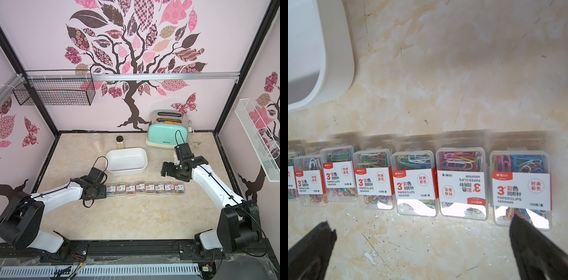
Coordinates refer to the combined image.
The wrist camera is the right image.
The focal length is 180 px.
- Cam-frame gripper up/down to face the white storage box located at (334,52): up
- the white storage box located at (334,52) L/R of the gripper: left
